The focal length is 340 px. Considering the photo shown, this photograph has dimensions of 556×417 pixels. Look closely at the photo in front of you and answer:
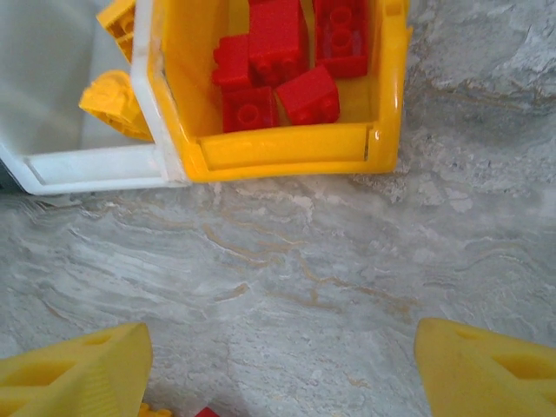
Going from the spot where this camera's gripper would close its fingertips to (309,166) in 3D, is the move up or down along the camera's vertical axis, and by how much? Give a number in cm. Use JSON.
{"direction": "up", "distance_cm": 5.9}

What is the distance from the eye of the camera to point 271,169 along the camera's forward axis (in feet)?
0.63

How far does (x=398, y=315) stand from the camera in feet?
0.63

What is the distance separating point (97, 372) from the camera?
0.07 meters

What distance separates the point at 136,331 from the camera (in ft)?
0.28

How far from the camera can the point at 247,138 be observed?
0.604 ft

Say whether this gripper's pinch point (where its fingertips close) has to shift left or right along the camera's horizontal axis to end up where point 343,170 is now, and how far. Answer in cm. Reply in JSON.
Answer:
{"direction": "right", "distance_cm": 3.4}

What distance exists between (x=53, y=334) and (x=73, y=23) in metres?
0.23

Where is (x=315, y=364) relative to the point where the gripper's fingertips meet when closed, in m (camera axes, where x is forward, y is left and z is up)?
(0.104, -0.020, -0.055)

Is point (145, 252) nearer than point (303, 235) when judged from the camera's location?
No

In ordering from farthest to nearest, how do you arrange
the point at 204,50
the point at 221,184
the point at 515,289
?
1. the point at 221,184
2. the point at 204,50
3. the point at 515,289

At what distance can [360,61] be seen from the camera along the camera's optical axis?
204mm

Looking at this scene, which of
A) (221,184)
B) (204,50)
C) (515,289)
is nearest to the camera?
(515,289)

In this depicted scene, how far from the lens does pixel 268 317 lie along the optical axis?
8.22 inches

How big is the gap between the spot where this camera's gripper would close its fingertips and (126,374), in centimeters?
4.0

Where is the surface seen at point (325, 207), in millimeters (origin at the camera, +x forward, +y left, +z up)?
(214, -29, 1)

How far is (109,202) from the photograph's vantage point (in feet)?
0.82

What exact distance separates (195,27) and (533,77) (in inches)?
7.98

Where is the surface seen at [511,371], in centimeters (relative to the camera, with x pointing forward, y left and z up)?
(7.1, -4.9, -3.4)

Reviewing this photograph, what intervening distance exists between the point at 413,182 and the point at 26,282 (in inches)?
11.25

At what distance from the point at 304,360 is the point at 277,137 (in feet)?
0.42

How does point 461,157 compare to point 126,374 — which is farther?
point 461,157

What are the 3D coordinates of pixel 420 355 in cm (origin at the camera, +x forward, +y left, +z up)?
(9.1, -3.8, -4.0)

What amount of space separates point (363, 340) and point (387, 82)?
0.14 meters

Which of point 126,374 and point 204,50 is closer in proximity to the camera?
point 126,374

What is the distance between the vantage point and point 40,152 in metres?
0.23

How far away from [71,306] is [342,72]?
247 mm
